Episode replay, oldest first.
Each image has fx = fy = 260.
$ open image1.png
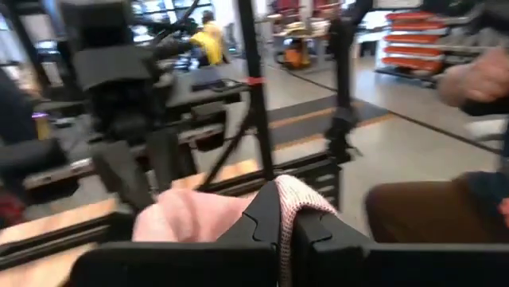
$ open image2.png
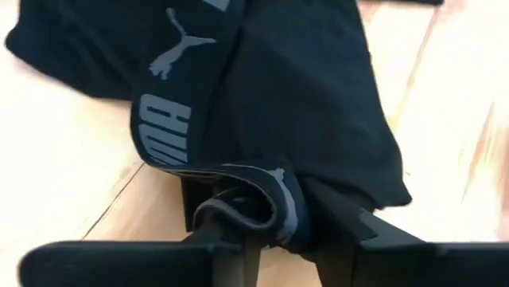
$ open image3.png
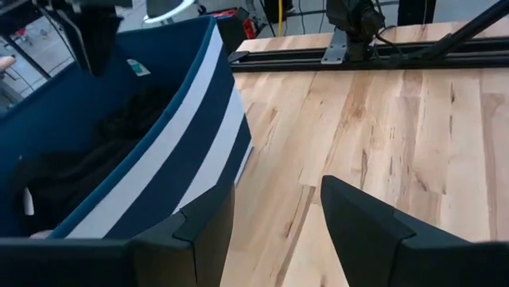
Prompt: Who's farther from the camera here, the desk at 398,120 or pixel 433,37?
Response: pixel 433,37

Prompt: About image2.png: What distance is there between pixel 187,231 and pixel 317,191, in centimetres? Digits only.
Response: 8.6

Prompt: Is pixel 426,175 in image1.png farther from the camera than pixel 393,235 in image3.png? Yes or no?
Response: Yes

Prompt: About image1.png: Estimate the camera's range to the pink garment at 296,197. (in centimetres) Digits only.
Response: 8.2

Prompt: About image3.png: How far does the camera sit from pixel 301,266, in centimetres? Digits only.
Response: 36.1

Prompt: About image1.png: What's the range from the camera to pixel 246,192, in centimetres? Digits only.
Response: 75.4

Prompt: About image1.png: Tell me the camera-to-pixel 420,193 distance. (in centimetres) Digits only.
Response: 75.4

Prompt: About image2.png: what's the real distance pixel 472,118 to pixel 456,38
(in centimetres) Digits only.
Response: 8.8

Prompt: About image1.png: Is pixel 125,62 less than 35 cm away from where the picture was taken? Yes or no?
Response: Yes

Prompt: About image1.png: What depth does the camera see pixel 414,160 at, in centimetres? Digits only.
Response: 194.6

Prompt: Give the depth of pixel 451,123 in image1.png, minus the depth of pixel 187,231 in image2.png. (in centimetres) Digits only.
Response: 220.2

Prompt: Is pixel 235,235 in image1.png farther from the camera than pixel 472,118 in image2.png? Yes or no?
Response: No

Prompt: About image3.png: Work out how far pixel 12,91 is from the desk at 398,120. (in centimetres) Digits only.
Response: 298.6

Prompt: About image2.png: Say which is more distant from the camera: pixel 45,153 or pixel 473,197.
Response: pixel 473,197

